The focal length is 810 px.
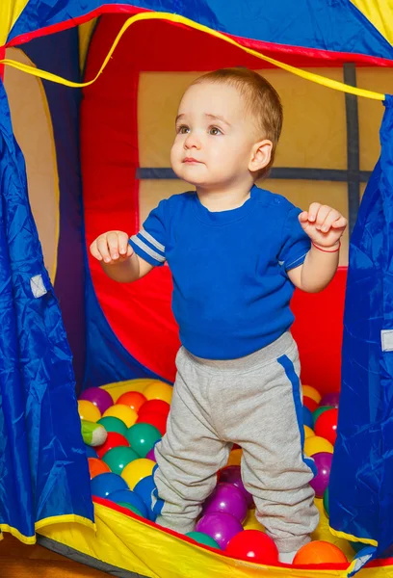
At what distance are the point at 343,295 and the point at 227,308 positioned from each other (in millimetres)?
725

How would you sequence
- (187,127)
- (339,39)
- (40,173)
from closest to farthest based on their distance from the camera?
(339,39) → (187,127) → (40,173)

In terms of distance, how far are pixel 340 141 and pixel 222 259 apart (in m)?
0.72

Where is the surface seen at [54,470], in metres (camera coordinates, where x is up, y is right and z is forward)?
(-0.32, -0.25, 1.45)

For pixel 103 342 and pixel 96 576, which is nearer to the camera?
pixel 96 576

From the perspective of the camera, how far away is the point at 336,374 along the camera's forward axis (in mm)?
2109

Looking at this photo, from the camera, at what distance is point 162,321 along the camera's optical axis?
2129 mm

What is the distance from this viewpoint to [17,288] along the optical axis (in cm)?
135

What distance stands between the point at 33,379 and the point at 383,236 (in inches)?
25.2

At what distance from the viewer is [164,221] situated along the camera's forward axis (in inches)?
57.2

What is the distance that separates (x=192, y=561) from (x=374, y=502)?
34cm

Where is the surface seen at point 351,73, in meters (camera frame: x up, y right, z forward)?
(0.51, 0.36, 1.90)

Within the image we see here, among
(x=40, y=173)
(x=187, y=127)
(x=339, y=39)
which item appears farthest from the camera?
(x=40, y=173)

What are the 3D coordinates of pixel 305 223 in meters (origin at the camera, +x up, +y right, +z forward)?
(0.10, 0.17, 1.25)

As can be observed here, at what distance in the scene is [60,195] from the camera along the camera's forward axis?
1995 millimetres

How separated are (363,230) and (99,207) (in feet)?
3.35

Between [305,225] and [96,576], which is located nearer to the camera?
[305,225]

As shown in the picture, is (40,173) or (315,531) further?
(40,173)

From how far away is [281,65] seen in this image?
45.7 inches

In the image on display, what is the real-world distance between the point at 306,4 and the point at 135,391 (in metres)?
1.22

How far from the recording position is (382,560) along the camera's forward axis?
1.34 metres

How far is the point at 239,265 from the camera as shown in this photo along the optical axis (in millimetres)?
1366

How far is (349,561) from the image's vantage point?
1.47 meters
